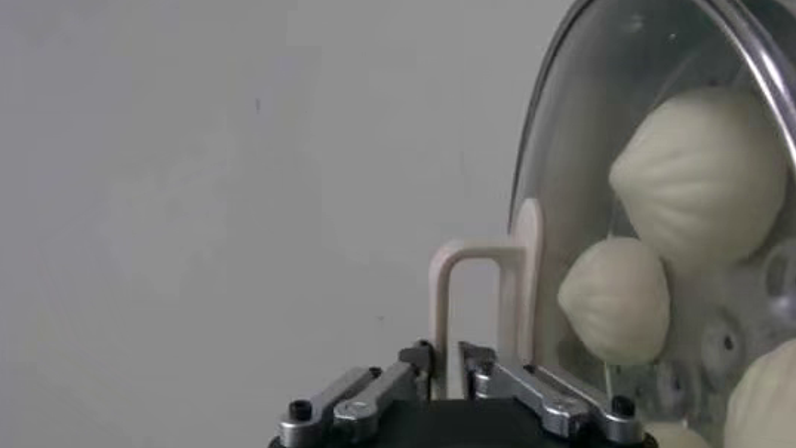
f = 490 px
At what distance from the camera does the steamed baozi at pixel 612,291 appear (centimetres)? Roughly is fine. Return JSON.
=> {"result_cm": 27}
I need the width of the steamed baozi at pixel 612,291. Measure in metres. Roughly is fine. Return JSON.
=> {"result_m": 0.06}
